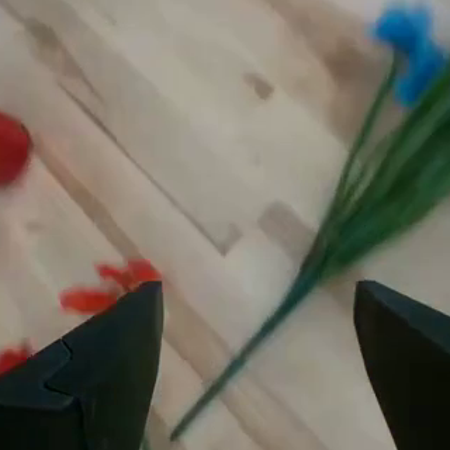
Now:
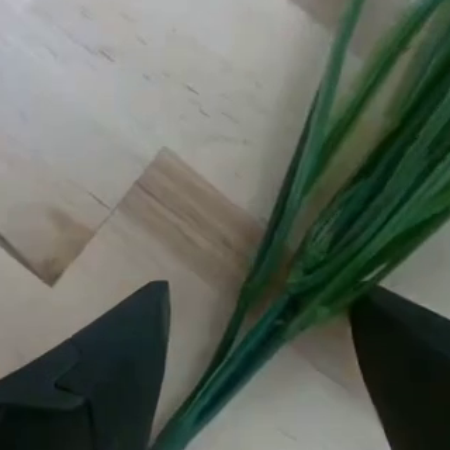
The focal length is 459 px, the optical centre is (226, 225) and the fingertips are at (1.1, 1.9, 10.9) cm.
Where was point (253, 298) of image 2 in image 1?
[309, 261]
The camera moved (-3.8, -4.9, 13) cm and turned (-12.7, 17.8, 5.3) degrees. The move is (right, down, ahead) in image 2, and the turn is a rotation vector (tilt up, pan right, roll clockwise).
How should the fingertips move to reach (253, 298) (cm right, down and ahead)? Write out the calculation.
Same point in image 1: (309, 261)
Lens distortion: small
Without the rotation = (309, 261) rotated by (12.7, -17.8, -5.3) degrees = (163, 157)
Disparity in y = 157 - 298 = -141 px
Pixels from centre = 157 - 225 = -68 px
Depth = (focal length * move down - pixels from centre * move ahead) / disparity = (459 * (-4.9) - (-68) * 13) / (-141) = (-2249.1 - (-884)) / (-141) = -1365.1 / (-141) = 9.7 cm
Right of the camera = (x - centre x) * depth / focal length = (253 - 226) * 9.7 / 459 = 0.6 cm
Down from the camera = (y - centre y) * depth / focal length = (298 - 225) * 9.7 / 459 = 1.5 cm
Offset = (right, down, depth) - fingertips = (0.6, 1.5, 9.7) - (1.1, 1.9, 10.9) = (-0.5, -0.4, -1.2) cm
If I closed now, would that point be between the fingertips? yes
